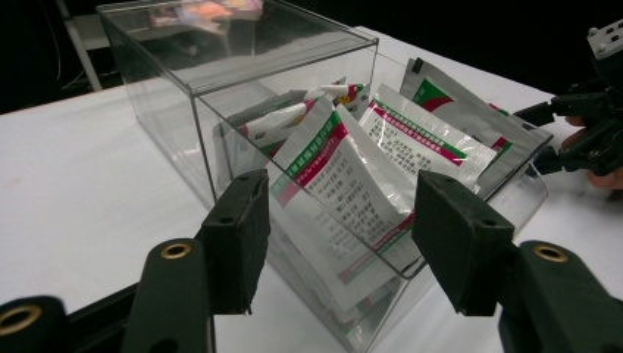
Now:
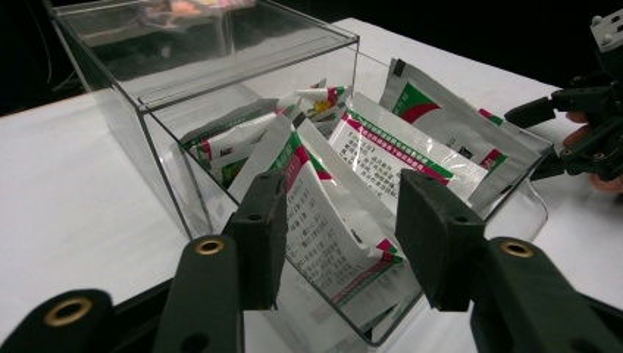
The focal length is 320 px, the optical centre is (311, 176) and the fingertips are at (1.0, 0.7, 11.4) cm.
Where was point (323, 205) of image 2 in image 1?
[360, 171]
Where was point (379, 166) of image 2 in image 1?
[401, 148]
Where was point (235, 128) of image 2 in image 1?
[270, 115]
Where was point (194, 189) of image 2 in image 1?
[228, 170]
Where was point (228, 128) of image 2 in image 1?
[262, 115]
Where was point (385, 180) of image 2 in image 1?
[406, 159]
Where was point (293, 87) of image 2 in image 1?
[316, 84]
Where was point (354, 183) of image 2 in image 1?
[381, 159]
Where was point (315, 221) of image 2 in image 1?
[350, 187]
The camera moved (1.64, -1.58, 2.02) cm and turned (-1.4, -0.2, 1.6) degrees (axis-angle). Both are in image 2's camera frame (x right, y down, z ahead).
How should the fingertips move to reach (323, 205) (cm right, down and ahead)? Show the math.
Same point in image 1: (360, 171)
Lens distortion: small
Corrected for the turn = (360, 171) rotated by (1.4, 0.2, -1.6) degrees = (361, 162)
Disparity in y = 162 - 205 = -43 px
Pixels from centre = 162 - 176 = -14 px
Depth = (focal length * move down - pixels from centre * move ahead) / disparity = (320 * (-1.58) - (-14) * 2.02) / (-43) = (-505.6 - (-28.28)) / (-43) = -477.32 / (-43) = 11.1 cm
Right of the camera = (x - centre x) * depth / focal length = (323 - 311) * 11.1 / 320 = 0.4 cm
Down from the camera = (y - centre y) * depth / focal length = (205 - 176) * 11.1 / 320 = 1.0 cm
From the fingertips = (right, down, depth) - fingertips = (0.4, 1.0, 11.1) - (1.0, 0.7, 11.4) = (-0.6, 0.3, -0.3) cm
Between the fingers? yes
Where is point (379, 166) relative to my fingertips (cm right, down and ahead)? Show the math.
Same point in image 1: (401, 148)
Lens distortion: small
Corrected for the turn = (401, 148) rotated by (1.4, 0.2, -1.6) degrees = (402, 138)
Disparity in y = 138 - 166 = -28 px
Pixels from centre = 138 - 176 = -38 px
Depth = (focal length * move down - pixels from centre * move ahead) / disparity = (320 * (-1.58) - (-38) * 2.02) / (-28) = (-505.6 - (-76.76)) / (-28) = -428.84 / (-28) = 15.3 cm
Right of the camera = (x - centre x) * depth / focal length = (379 - 311) * 15.3 / 320 = 3.3 cm
Down from the camera = (y - centre y) * depth / focal length = (166 - 176) * 15.3 / 320 = -0.5 cm
From the fingertips = (right, down, depth) - fingertips = (3.3, -0.5, 15.3) - (1.0, 0.7, 11.4) = (2.3, -1.2, 3.9) cm
Between the fingers? no
